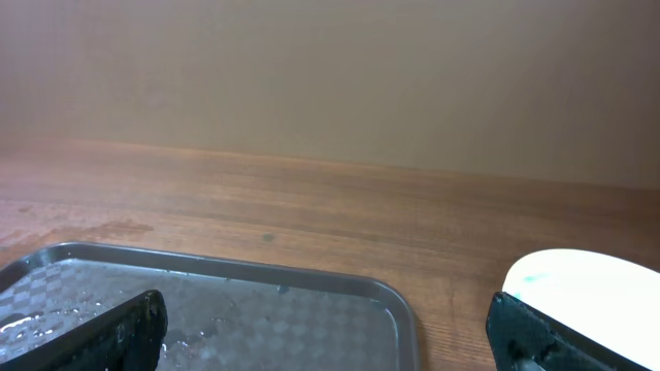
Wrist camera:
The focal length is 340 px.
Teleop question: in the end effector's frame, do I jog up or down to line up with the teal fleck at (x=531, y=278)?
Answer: Down.
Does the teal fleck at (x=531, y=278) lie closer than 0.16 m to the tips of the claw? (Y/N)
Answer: N.
